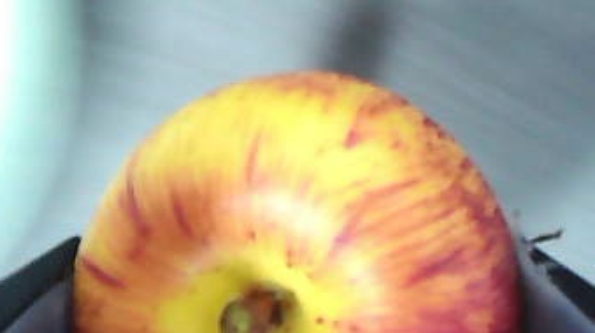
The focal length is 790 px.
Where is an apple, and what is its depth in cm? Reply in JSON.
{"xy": [299, 293], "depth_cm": 10.8}
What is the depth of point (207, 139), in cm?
11.4
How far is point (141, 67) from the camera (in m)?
0.202
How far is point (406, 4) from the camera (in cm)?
19.3
